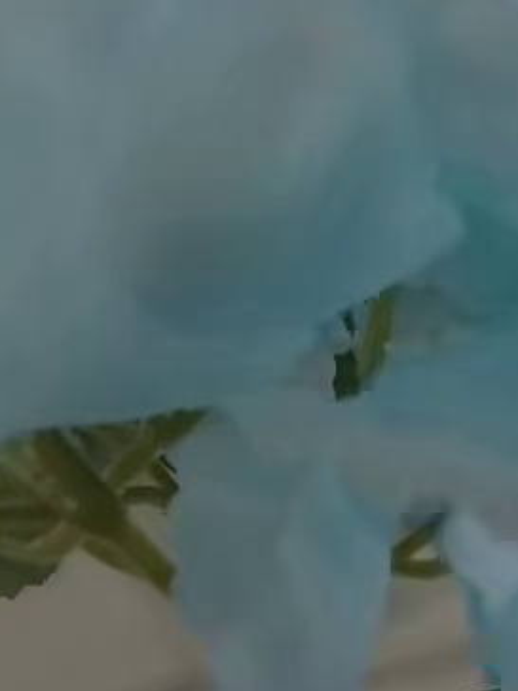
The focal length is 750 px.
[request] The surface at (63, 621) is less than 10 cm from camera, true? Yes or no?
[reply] No
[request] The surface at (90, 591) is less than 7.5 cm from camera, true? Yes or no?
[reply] No
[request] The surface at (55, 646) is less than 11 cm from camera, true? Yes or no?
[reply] No
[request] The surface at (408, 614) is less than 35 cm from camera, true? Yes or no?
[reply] Yes
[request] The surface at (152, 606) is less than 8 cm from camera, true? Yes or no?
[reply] No
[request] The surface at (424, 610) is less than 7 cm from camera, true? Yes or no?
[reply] No
